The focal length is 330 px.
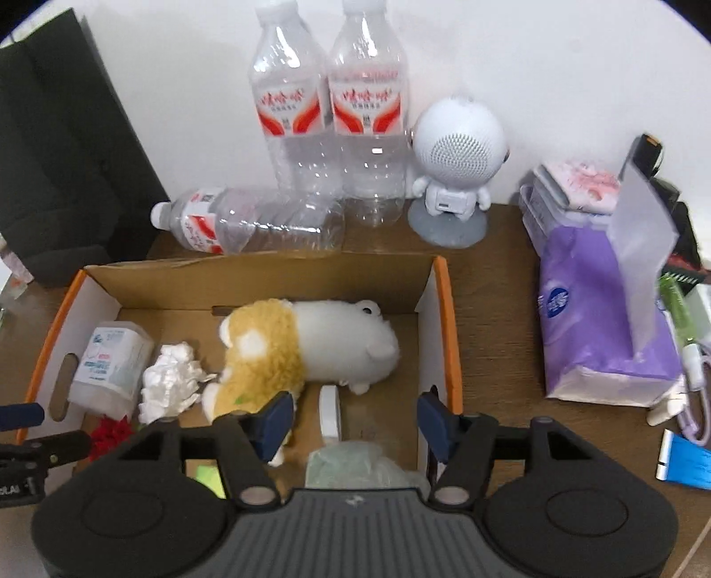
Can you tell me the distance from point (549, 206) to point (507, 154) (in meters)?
0.062

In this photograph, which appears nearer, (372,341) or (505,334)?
(372,341)

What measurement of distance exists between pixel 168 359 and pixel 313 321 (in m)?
0.127

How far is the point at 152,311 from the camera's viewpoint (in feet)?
0.942

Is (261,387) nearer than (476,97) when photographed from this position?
Yes

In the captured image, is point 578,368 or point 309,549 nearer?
point 309,549

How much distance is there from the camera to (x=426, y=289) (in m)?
0.230

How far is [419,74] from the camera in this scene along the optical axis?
0.227 meters

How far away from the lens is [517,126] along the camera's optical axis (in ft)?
0.834

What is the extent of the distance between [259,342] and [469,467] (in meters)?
0.158

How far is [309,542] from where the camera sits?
44 mm

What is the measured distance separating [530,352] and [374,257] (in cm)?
14.7

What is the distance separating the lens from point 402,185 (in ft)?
0.960

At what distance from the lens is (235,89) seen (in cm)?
24.6

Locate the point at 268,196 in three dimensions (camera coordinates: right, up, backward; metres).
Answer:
(-0.078, 0.110, -0.272)

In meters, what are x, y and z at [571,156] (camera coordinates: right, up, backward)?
(0.230, 0.175, -0.266)

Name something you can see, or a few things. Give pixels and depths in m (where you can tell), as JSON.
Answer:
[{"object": "white disc", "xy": [329, 410], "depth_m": 0.190}, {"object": "crumpled clear wrapper", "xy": [356, 467]}, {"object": "plush toy", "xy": [307, 355], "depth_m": 0.206}]

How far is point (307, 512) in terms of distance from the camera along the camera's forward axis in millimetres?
51
